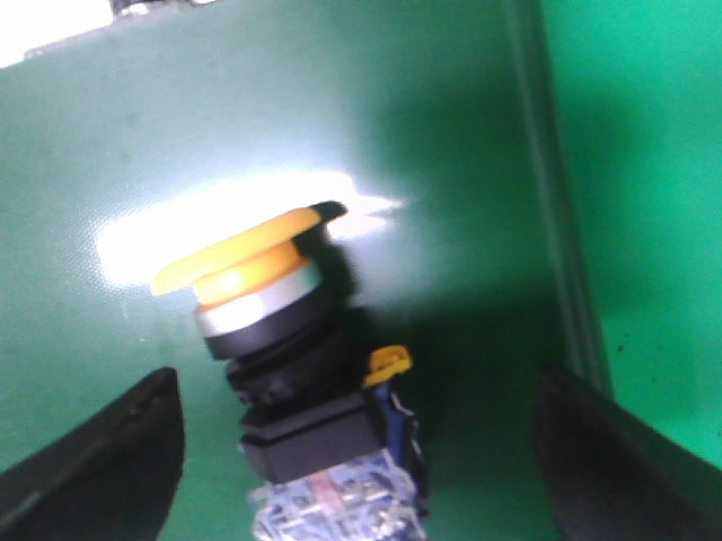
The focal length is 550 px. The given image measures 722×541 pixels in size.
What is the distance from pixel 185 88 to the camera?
0.453 ft

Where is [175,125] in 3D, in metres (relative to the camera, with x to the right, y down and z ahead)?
(-0.046, -0.033, 0.140)

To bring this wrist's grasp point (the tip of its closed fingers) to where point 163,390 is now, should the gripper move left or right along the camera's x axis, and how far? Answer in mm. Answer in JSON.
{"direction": "left", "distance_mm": 38}

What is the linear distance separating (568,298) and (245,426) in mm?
83

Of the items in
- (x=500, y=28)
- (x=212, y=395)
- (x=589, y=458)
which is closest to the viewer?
(x=589, y=458)

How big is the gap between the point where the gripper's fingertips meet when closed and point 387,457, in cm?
1.1

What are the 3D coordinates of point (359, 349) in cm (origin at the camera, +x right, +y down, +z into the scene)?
(0.1, 2.4, 14.3)

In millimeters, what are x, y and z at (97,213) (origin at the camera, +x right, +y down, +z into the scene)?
(-67, -11, 145)

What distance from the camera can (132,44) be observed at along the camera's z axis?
0.14 m

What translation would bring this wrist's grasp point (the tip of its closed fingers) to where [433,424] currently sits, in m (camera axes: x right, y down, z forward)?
(0.017, 0.011, 0.028)

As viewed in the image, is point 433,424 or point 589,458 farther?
point 433,424

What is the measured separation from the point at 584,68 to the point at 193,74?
0.10 meters

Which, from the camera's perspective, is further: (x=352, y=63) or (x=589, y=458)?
(x=352, y=63)

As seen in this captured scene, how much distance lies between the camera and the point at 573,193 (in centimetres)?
14.4

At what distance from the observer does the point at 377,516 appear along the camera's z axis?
120 millimetres

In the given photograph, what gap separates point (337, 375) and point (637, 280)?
85mm

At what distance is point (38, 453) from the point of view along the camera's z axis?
0.268 feet

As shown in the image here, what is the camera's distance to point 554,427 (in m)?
0.10

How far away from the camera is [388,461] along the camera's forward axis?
11.8 cm

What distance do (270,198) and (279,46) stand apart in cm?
3.7

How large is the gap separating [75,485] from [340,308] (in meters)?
0.08

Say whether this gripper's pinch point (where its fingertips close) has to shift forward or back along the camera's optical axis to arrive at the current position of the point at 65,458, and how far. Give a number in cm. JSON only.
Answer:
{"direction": "back", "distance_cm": 3.7}

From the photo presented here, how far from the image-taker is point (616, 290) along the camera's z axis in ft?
0.49

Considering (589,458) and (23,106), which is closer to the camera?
(589,458)

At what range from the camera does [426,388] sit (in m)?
0.14

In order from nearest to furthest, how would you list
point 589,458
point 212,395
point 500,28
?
1. point 589,458
2. point 500,28
3. point 212,395

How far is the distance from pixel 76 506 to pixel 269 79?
0.10 m
